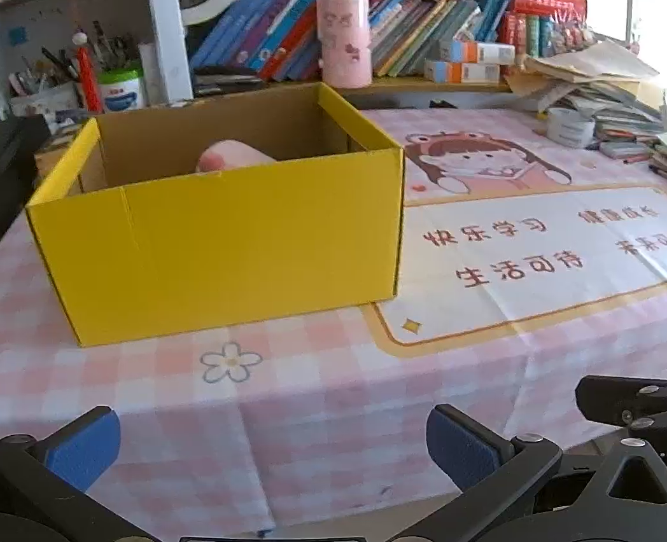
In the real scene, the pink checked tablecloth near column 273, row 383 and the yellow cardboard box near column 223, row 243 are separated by 9.1 cm, point to point.
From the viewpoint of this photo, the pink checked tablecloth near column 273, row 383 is 28.2 cm away.
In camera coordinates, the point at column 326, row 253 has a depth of 31.1 cm.
